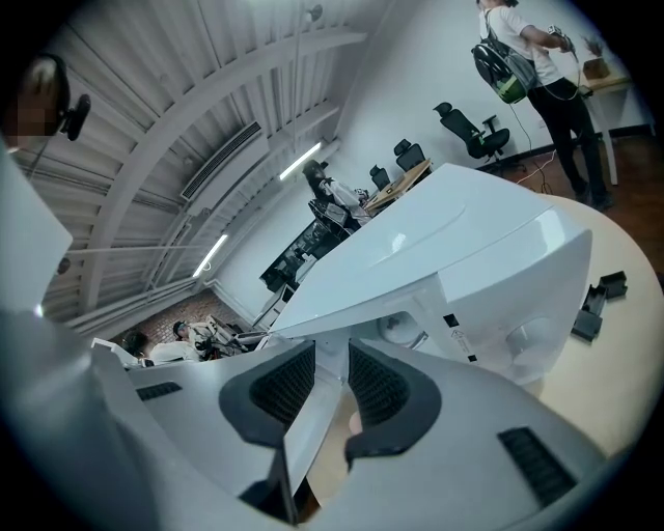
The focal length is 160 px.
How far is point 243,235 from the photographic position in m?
3.55

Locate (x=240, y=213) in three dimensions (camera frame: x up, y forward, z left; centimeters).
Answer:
(127.0, 347.4, 223.2)

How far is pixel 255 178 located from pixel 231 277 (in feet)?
8.43

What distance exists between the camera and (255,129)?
1623mm

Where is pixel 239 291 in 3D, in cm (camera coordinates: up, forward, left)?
(-75.6, 388.8, 248.2)

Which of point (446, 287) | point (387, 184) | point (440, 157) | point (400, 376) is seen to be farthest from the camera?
point (387, 184)

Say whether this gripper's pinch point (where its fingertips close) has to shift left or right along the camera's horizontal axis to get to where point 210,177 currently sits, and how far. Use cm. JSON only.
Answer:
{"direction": "left", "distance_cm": 164.9}

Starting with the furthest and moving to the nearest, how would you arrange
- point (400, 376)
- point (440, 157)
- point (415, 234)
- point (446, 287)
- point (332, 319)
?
point (440, 157) → point (332, 319) → point (415, 234) → point (446, 287) → point (400, 376)

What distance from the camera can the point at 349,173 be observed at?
3786 millimetres

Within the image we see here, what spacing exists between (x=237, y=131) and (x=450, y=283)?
9.623 ft

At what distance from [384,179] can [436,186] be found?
3452 mm

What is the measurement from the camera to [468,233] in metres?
0.09

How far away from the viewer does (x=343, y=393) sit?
0.35m

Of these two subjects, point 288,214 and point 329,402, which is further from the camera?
point 288,214

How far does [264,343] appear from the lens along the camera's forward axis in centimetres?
30.0

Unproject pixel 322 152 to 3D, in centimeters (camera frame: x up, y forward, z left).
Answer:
(277.6, 342.0, 20.2)

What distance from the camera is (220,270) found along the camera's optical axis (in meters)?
3.69

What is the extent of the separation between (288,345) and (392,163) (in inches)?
146.48

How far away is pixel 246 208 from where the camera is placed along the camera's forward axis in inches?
137.28

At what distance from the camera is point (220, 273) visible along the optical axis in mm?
3704

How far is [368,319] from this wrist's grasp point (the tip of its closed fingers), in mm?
78

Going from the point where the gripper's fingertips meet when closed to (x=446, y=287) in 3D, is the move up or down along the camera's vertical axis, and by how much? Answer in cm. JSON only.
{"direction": "up", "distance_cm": 3.8}

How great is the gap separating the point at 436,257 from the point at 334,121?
165.66 inches

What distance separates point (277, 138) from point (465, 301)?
3506mm

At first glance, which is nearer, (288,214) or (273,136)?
(273,136)

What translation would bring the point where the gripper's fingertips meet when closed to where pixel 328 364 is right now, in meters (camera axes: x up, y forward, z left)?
(-0.201, 0.251, -0.002)

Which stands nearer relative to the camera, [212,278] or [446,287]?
[446,287]
